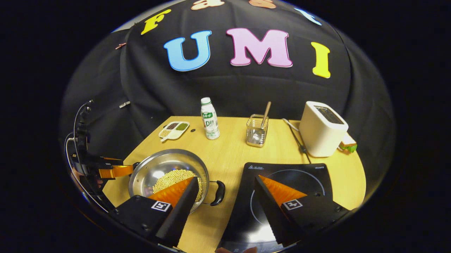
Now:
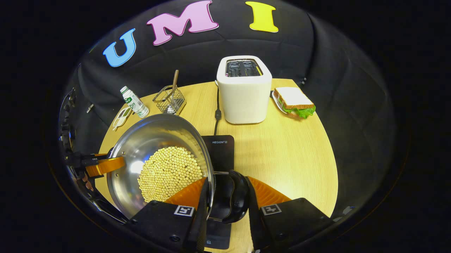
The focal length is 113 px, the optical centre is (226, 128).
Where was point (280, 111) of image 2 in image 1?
[338, 148]
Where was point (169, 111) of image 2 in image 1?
[255, 139]
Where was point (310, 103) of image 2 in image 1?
[354, 142]
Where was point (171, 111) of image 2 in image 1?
[258, 139]
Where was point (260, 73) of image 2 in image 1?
[342, 122]
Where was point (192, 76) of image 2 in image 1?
[258, 108]
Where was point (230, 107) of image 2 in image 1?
[323, 143]
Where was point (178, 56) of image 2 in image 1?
[252, 85]
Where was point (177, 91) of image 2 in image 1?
[265, 121]
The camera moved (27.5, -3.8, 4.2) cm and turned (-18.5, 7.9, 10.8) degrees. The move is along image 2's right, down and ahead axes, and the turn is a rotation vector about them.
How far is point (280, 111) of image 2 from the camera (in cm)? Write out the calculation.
Match in image 1: (338, 148)
Lens distortion: too large to triangulate
Estimated depth: about 34.2 cm
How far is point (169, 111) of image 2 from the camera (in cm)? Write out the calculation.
Match in image 1: (255, 139)
Lens distortion: too large to triangulate
Estimated depth: about 39.2 cm
